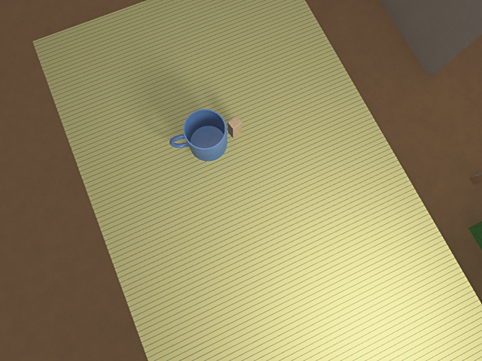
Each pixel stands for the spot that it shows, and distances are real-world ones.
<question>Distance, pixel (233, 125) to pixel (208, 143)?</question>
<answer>About 8.5 centimetres</answer>
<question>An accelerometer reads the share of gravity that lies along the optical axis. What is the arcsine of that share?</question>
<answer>About 78 degrees</answer>
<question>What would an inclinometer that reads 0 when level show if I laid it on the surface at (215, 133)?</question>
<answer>About 0 degrees</answer>
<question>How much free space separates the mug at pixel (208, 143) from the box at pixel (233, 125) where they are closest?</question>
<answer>About 0.9 centimetres</answer>
